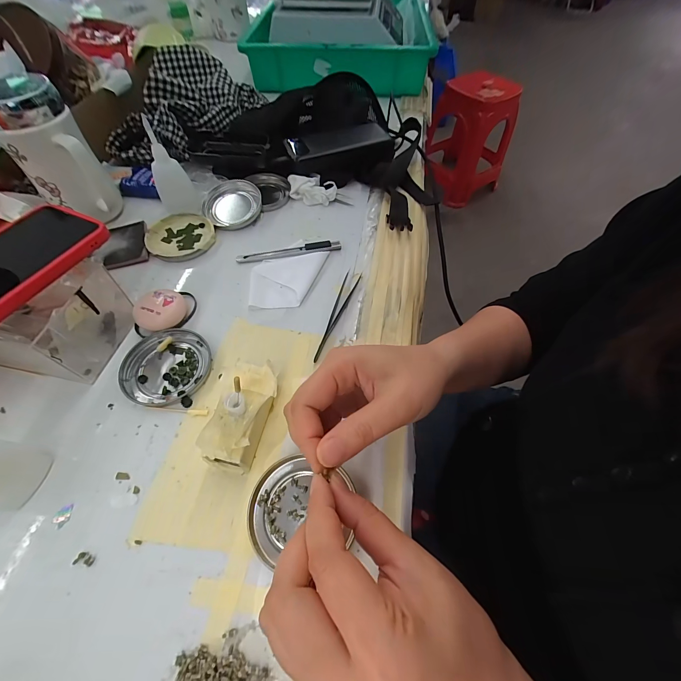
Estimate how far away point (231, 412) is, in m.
0.234
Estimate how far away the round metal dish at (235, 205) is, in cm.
41.8
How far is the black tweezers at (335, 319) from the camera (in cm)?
33.5
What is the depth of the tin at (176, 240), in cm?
39.3
